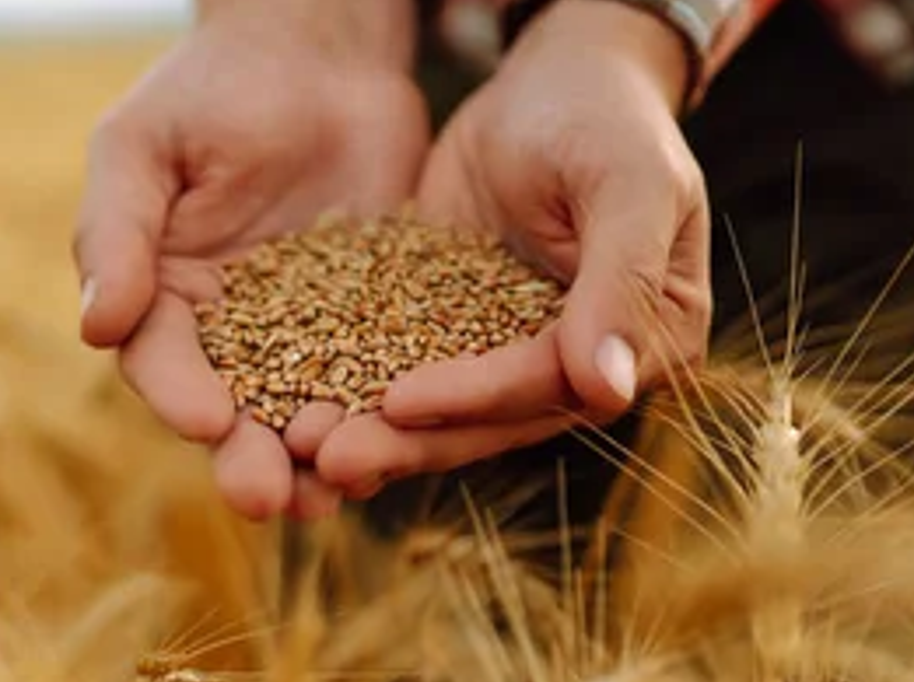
**What's the physical length of the pile of wheat grain seen at 362,313?**
88 mm.

**If I'm looking through this camera, how far away is the pile of wheat grain seen at 362,313?**
440 mm.

